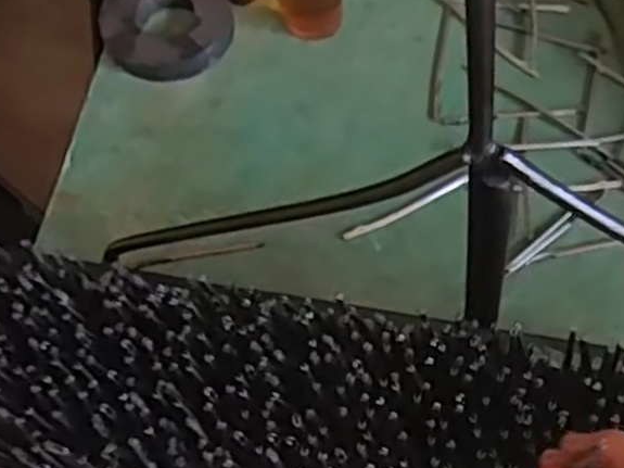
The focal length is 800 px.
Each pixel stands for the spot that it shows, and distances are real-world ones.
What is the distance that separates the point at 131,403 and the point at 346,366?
0.103 meters

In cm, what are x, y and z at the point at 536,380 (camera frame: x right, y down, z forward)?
(10.7, 6.9, 36.5)

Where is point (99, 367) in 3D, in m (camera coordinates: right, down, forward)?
(-0.101, 0.067, 0.408)

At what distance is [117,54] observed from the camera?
661 mm

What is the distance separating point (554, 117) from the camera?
0.587 meters

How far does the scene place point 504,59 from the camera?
2.023 feet

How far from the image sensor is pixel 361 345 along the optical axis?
39.1 cm

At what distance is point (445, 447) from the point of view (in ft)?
1.162

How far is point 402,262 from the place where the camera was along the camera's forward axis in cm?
54.9

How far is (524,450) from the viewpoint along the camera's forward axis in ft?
1.143

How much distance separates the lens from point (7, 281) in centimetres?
44.4

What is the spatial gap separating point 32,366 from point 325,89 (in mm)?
315

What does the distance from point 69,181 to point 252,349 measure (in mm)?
273

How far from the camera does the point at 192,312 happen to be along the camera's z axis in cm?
41.7

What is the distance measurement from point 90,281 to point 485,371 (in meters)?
0.211

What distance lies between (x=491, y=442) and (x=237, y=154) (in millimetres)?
333

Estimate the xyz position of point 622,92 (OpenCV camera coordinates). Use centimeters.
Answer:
(23.1, -10.5, 58.6)
